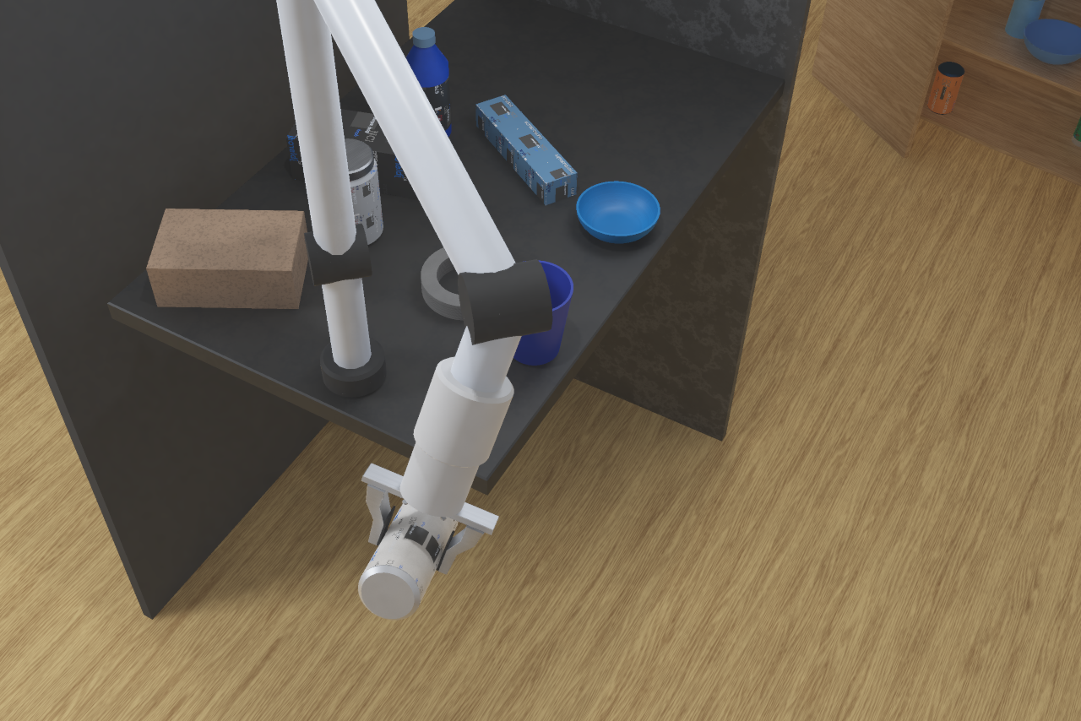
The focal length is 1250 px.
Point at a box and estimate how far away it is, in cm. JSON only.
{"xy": [526, 149], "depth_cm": 169.1}
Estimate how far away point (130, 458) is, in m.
1.969
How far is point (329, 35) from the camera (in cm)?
113.2
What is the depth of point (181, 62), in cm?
172.7
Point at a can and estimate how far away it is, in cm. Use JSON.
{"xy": [404, 563], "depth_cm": 102.0}
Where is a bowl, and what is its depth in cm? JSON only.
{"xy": [617, 211], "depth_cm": 166.0}
